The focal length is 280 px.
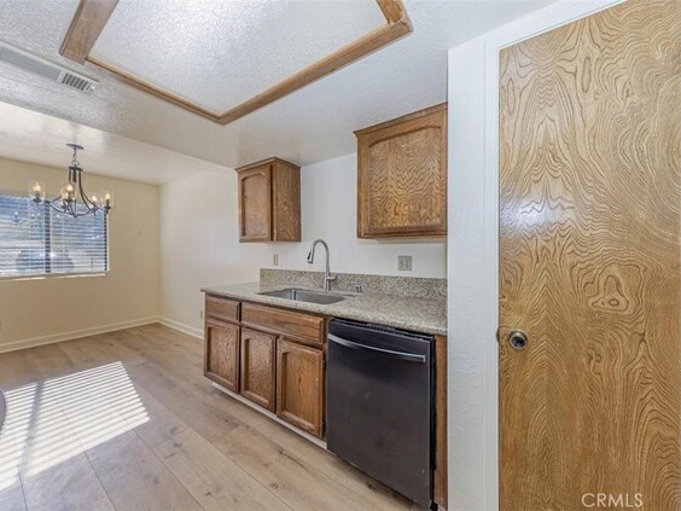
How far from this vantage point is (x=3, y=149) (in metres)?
3.34

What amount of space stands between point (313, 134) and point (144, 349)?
3.49 meters

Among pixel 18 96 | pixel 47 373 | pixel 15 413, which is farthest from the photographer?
pixel 47 373

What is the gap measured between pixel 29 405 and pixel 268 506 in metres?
2.40

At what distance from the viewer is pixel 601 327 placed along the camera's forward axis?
0.95m

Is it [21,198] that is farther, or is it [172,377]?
[21,198]

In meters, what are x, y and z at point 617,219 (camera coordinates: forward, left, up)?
(0.92, -0.97, 0.13)

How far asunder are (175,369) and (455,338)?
122 inches

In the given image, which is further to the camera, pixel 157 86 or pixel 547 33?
pixel 157 86

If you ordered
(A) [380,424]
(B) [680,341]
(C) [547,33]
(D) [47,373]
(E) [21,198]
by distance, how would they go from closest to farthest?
(B) [680,341] → (C) [547,33] → (A) [380,424] → (D) [47,373] → (E) [21,198]

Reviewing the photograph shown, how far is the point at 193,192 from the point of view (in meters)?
4.43

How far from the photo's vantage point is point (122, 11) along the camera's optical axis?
1.17 m

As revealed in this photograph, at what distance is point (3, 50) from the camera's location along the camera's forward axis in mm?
1387

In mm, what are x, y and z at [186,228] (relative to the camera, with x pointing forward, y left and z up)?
(4578, 2366, 418)

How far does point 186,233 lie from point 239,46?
381 cm

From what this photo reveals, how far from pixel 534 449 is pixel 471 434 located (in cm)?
24

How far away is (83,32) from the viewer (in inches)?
49.4

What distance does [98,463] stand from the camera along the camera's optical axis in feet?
5.91

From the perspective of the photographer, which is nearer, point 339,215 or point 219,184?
point 339,215

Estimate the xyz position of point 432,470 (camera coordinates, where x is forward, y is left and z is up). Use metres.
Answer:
(1.32, -0.45, -1.02)

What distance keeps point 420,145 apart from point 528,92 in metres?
0.73

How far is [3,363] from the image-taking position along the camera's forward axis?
134 inches

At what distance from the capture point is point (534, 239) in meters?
1.06
